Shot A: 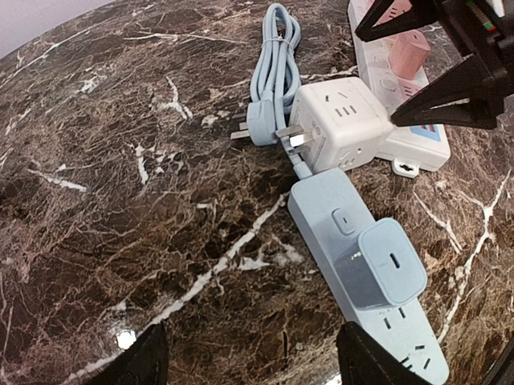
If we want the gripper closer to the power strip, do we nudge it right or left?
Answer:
Right
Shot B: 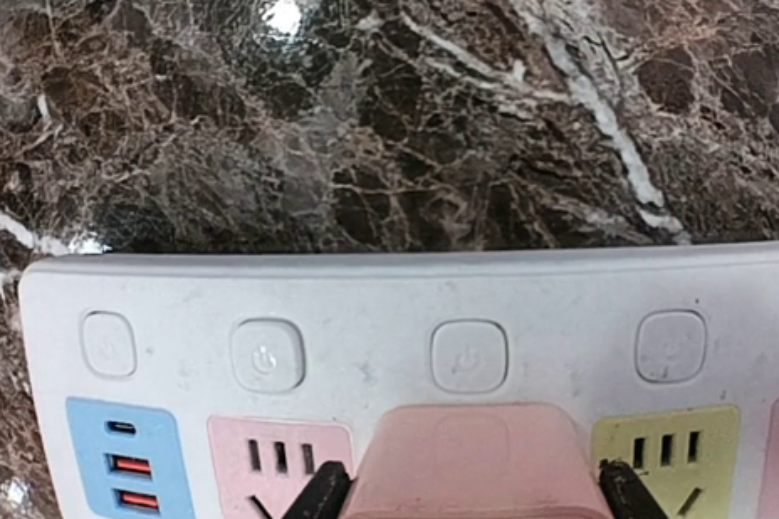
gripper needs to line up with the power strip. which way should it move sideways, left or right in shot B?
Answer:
Left
